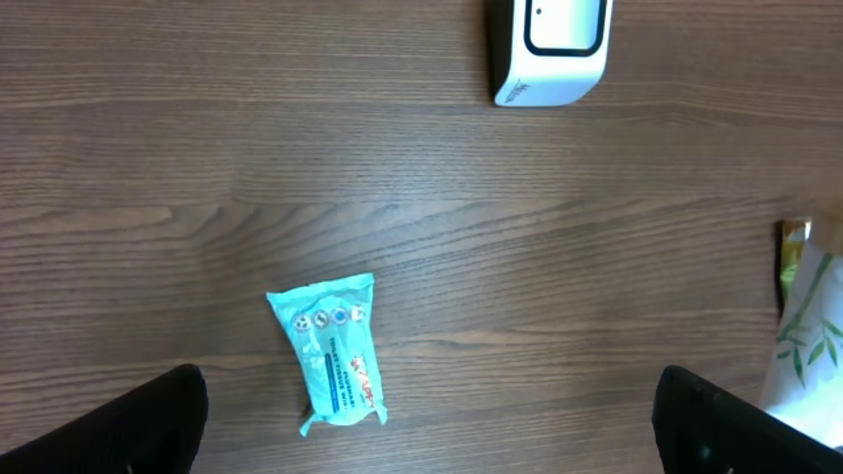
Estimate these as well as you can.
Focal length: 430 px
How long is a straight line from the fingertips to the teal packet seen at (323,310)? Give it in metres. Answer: The teal packet is 0.269 m away.
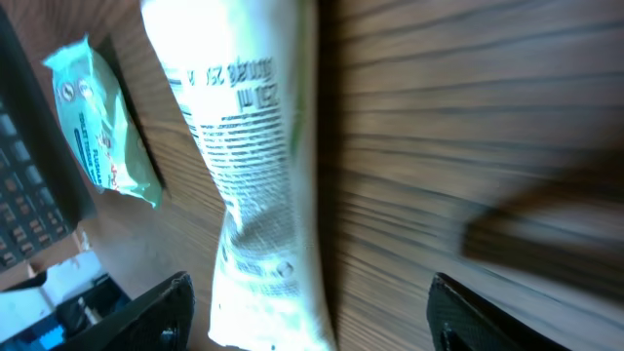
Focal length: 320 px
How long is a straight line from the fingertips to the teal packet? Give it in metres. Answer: The teal packet is 0.213 m away.
